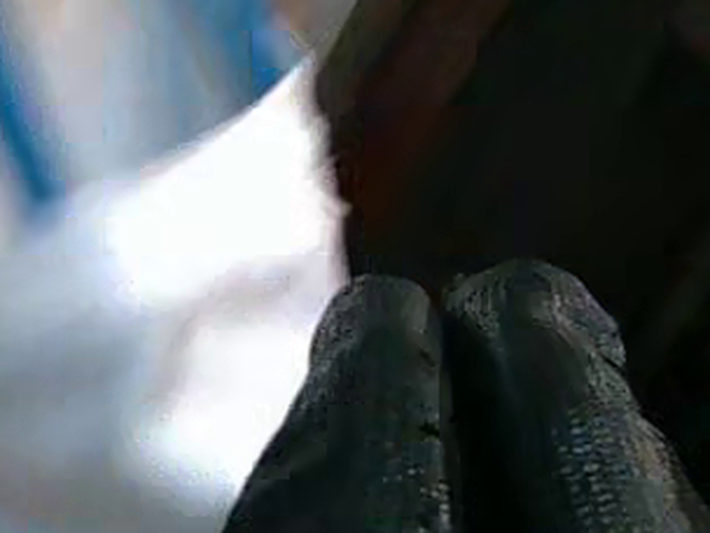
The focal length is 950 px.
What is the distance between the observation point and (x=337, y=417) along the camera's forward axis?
0.223 ft

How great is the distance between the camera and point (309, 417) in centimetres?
7.0

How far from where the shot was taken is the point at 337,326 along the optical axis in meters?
0.082

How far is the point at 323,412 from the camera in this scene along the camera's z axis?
69mm

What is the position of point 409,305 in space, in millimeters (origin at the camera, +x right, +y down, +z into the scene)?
(5, 3, 85)

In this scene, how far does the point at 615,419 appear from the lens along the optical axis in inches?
2.70

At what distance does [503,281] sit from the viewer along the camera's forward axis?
8.6cm

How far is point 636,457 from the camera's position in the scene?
0.215 feet

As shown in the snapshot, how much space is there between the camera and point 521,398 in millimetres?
71

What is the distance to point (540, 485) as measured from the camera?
6.5cm

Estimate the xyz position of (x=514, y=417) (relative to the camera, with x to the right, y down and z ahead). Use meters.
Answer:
(0.012, 0.011, 0.070)

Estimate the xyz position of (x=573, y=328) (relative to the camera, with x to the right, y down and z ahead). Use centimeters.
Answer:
(1.8, 0.5, 8.0)
